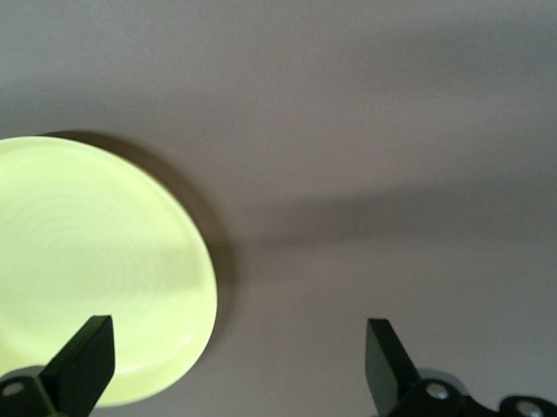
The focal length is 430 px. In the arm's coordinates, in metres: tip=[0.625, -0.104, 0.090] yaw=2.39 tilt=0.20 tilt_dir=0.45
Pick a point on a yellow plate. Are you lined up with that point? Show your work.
Yellow plate: pixel (64, 261)
Going straight down, the gripper lands at: (264, 226)
Error right in the image: about -0.125 m
Error up in the image: about -0.023 m
Image right, in the arm's axes = (cos(yaw), sin(yaw)) = (cos(2.39), sin(2.39)) = (-0.731, 0.683)
Image up, in the arm's axes = (-sin(yaw), cos(yaw)) = (-0.683, -0.731)
Move = error right * image right + error up * image up = -0.125 * (-0.731, 0.683) + (-0.023) * (-0.683, -0.731) = (0.107, -0.069) m
Target = tip + move = (0.625, -0.104) + (0.107, -0.069) = (0.732, -0.173) m
Distance to move = sqrt(0.107^2 + (-0.069)^2) = 0.127 m
Lined up (within 0.02 m)? 0.127 >= 0.02, so no
